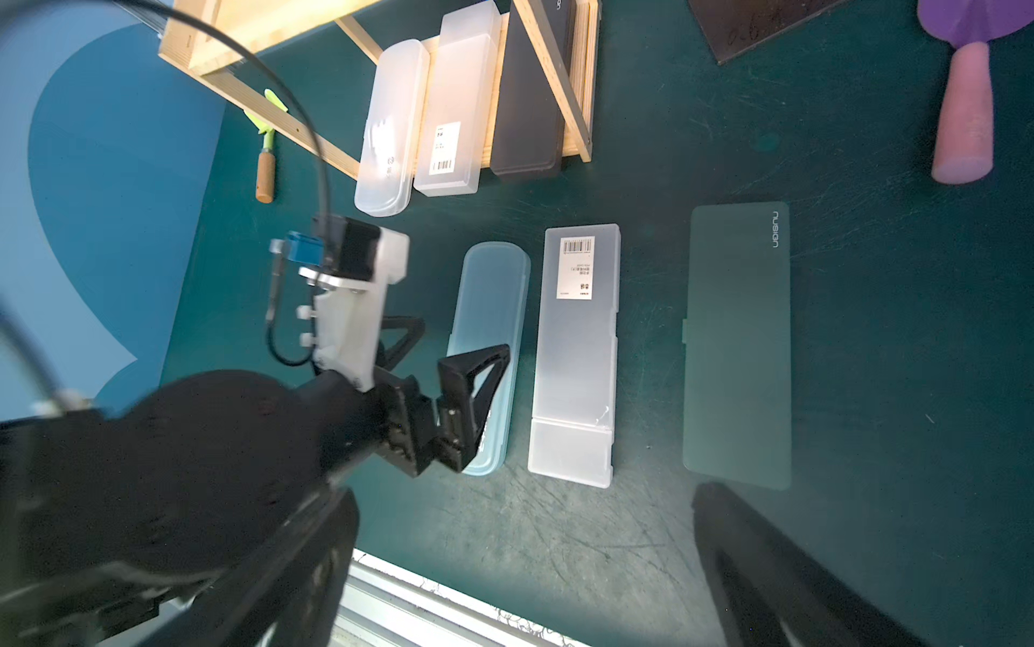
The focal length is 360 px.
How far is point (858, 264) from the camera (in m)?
0.273
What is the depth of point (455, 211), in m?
0.440
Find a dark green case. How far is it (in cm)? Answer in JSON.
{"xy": [738, 317], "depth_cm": 28.3}
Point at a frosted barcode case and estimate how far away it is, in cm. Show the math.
Position in the image: (576, 358)
Opposite edges: (536, 352), (616, 356)
Apparent size = √((616 - 536)² + (356 - 352)²) = 80 px
Real size ≈ 7.1 cm
Depth = focal length × real size / apparent size = 360 × 7.1 / 80 = 31.9 cm
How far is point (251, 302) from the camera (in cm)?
56.6
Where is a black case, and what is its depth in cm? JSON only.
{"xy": [529, 119], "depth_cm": 36.5}
